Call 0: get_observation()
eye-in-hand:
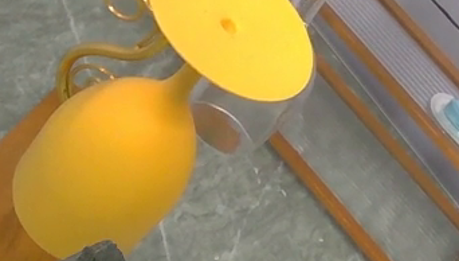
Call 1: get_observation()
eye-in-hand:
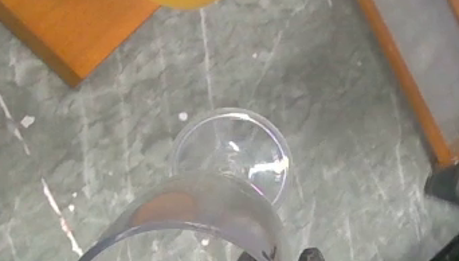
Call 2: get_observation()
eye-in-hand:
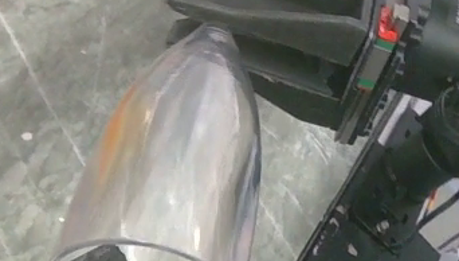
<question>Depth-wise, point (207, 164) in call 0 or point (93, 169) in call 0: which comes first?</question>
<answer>point (93, 169) in call 0</answer>
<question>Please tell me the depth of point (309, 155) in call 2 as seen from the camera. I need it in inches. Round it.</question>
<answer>22 inches</answer>
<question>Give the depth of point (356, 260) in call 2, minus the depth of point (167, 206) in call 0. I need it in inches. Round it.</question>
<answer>9 inches</answer>
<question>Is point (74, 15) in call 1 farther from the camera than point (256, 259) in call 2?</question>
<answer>no</answer>
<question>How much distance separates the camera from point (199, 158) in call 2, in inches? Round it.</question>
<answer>7 inches</answer>
